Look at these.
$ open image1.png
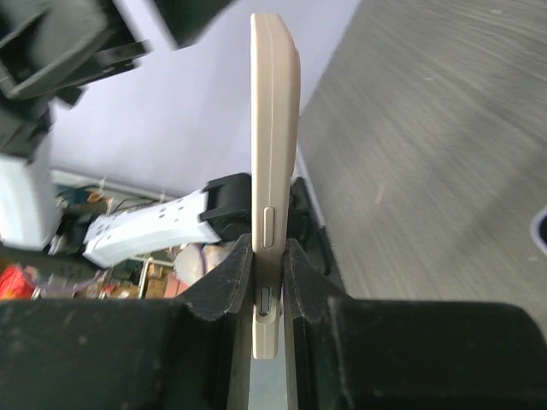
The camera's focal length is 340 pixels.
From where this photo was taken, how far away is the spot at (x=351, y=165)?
approximately 43.1 cm
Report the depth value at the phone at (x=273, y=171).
approximately 9.9 cm
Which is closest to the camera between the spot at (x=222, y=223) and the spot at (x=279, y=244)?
the spot at (x=279, y=244)
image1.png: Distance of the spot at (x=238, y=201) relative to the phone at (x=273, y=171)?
approximately 32.7 cm
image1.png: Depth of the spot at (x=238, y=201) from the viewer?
approximately 42.3 cm
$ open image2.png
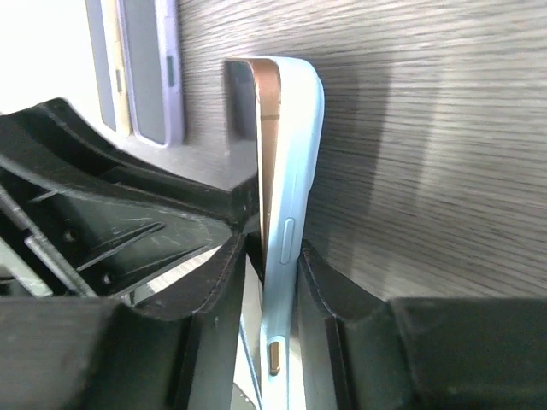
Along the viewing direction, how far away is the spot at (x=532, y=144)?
approximately 8.8 cm
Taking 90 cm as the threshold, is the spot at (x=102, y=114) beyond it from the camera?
no
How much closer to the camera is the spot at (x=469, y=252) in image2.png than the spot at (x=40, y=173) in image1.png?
25.8 cm
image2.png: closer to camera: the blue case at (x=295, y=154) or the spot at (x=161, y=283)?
the blue case at (x=295, y=154)
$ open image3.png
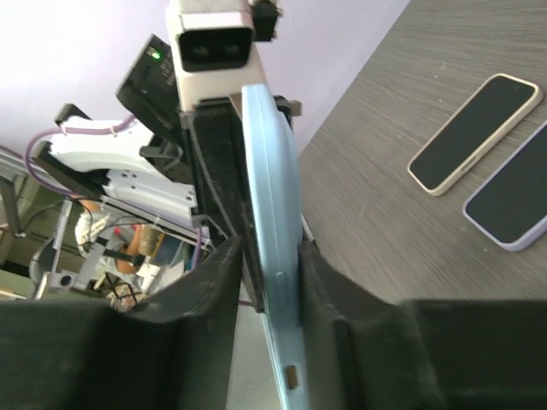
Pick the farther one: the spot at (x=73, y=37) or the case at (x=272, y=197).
the spot at (x=73, y=37)
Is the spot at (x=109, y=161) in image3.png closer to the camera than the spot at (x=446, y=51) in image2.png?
no
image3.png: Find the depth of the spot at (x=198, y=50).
approximately 18.7 cm
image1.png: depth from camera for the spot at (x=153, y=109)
approximately 65.8 cm
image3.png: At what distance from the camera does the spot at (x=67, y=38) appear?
approximately 64.7 cm
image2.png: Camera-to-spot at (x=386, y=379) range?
approximately 3.7 cm
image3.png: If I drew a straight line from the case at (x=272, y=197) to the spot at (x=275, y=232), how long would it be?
approximately 1.2 cm
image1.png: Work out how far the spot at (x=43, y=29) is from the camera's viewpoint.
approximately 17.2 cm
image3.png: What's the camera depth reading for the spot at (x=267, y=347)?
approximately 55.5 cm
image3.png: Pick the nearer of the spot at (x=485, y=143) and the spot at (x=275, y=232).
the spot at (x=275, y=232)
